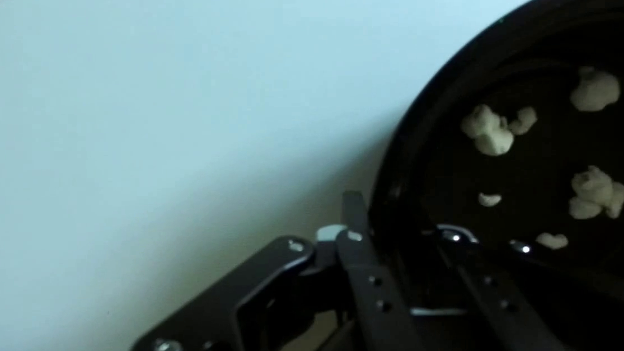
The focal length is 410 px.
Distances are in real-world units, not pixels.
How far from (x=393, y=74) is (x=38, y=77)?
6.11 inches

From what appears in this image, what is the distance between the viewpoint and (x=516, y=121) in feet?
0.61

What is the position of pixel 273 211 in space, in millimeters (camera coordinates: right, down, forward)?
(-18, 17, 198)

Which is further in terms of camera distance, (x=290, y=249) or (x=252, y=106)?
(x=252, y=106)

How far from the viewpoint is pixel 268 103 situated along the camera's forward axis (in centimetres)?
18.3

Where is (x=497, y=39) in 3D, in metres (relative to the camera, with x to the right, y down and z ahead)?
(0.056, -0.041, 0.125)

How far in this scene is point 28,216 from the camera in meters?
0.19

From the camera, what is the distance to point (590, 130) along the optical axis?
18.8 cm

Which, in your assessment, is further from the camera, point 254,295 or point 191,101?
point 191,101

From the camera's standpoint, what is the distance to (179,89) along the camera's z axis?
180 millimetres

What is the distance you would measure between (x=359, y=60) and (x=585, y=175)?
0.388 feet

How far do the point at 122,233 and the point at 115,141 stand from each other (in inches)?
1.79

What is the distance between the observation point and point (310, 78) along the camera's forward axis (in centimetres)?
18.0

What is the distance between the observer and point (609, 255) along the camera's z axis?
8.18 inches

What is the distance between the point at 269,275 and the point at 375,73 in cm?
11.0

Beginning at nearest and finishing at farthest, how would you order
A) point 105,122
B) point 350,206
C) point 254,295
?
point 254,295 → point 350,206 → point 105,122

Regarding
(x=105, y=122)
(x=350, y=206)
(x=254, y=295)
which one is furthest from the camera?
(x=105, y=122)

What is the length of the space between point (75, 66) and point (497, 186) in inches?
7.76

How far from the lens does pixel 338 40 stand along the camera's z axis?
0.18 m

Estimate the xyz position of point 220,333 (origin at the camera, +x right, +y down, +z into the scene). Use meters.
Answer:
(-0.020, 0.034, 0.087)

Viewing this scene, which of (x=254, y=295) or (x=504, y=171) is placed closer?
(x=254, y=295)

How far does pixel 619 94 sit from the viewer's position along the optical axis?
0.18 m
